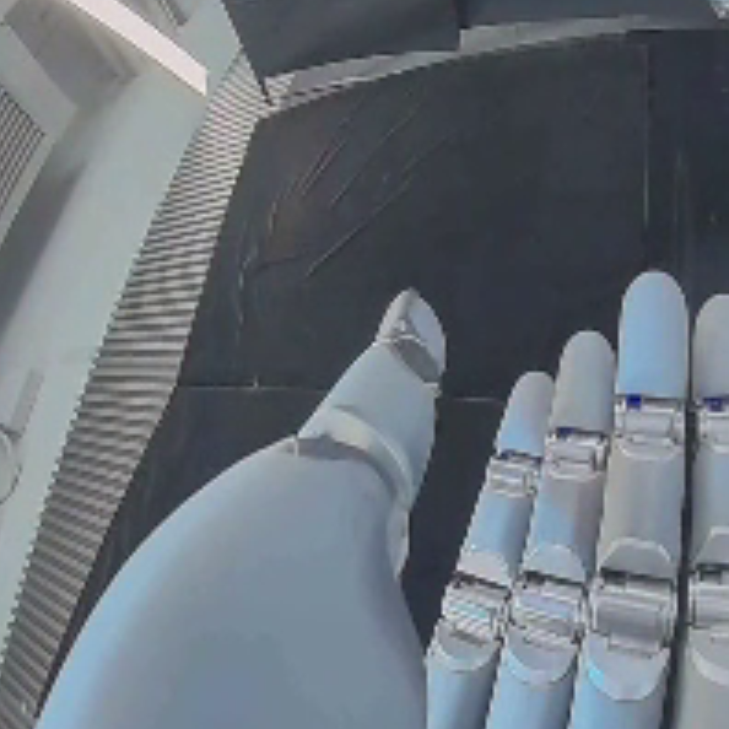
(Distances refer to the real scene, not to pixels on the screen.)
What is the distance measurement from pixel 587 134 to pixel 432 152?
0.333 meters

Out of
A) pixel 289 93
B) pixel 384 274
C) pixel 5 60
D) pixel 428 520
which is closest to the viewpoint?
pixel 428 520

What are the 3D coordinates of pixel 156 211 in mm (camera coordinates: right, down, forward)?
(-782, -487, 1813)

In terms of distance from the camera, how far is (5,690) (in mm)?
1344

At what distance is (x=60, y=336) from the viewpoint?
190.8 centimetres

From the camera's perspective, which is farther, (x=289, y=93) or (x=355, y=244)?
(x=289, y=93)

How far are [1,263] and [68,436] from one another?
1173 millimetres

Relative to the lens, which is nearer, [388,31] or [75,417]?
[388,31]

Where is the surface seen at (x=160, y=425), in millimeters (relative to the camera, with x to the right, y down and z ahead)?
(-539, 114, 1254)

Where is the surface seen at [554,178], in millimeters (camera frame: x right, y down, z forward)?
(356, -295, 910)

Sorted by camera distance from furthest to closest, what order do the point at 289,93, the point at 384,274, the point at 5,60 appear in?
the point at 5,60
the point at 289,93
the point at 384,274

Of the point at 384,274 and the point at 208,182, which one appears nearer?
the point at 384,274

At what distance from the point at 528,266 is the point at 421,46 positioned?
63.3cm

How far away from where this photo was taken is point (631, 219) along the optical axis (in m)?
0.798

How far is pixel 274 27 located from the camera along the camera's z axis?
127.7 cm

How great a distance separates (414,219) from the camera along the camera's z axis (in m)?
1.041

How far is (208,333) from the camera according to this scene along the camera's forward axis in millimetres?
1267

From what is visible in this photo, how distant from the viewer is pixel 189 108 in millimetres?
1943

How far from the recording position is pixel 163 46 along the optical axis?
1.702 metres

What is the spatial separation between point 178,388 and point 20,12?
1967 mm

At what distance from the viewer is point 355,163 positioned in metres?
1.206

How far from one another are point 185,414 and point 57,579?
0.734 m

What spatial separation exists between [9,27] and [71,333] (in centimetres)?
127.1
